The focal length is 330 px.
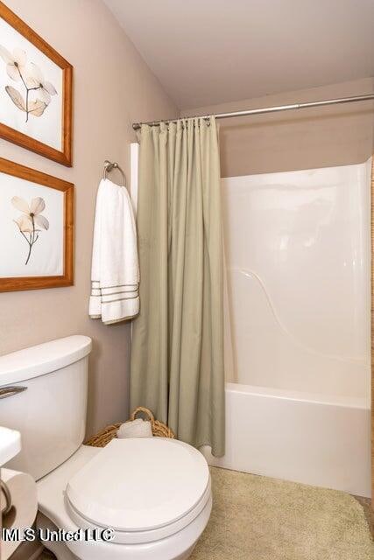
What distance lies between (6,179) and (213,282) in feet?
3.28

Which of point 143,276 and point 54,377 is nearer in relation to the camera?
point 54,377

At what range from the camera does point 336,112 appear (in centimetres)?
242

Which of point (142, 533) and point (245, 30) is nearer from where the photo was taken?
point (142, 533)

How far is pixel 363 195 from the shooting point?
2145mm

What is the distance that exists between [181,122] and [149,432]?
1577 millimetres

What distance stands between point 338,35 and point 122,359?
2.19 meters

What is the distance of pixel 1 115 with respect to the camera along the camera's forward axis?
3.51 feet

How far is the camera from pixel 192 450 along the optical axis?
115 cm

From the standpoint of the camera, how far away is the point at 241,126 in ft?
8.74

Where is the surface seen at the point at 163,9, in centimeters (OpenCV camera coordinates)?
(-12, -138, 168)

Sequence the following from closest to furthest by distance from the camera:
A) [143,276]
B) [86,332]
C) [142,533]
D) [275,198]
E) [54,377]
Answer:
[142,533] → [54,377] → [86,332] → [143,276] → [275,198]

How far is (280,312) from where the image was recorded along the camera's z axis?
2328 millimetres

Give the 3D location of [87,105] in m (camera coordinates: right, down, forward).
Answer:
(-0.46, -0.80, 1.52)

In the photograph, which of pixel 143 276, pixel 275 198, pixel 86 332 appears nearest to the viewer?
pixel 86 332

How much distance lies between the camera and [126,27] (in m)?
1.81

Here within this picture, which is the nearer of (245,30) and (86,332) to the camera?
(86,332)

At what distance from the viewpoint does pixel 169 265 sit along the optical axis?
1.79 m

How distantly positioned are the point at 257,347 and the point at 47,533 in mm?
1617

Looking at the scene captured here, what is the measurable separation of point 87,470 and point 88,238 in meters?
0.95

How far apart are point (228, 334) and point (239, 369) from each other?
429 mm

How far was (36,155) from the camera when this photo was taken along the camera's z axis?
1.22 metres

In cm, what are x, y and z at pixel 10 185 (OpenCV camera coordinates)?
(-60, -32, 111)
